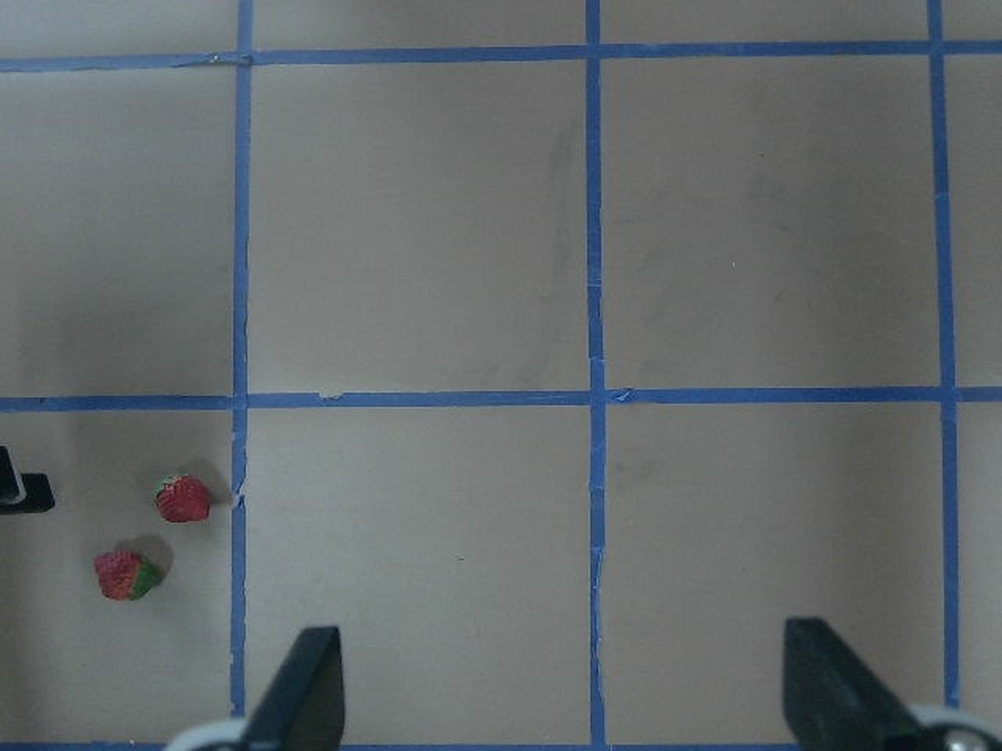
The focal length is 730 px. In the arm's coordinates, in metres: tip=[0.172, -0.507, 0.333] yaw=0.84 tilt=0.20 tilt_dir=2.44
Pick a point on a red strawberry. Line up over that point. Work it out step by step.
Red strawberry: pixel (182, 496)
Where the gripper would land: (531, 507)
Gap right in the picture: about -0.224 m
Gap up in the picture: about 0.014 m
Picture right, in the arm's axes = (cos(yaw), sin(yaw)) = (cos(0.84), sin(0.84)) = (0.667, 0.745)
Picture up, in the arm's axes = (-sin(yaw), cos(yaw)) = (-0.745, 0.667)
Move = gap right * picture right + gap up * picture up = -0.224 * (0.667, 0.745) + 0.014 * (-0.745, 0.667) = (-0.160, -0.158) m
Goal = tip + move = (0.172, -0.507) + (-0.160, -0.158) = (0.012, -0.665) m
Length of the move = sqrt((-0.160)^2 + (-0.158)^2) = 0.225 m
Lined up before the move (within 0.02 m)? 0.225 >= 0.02, so no
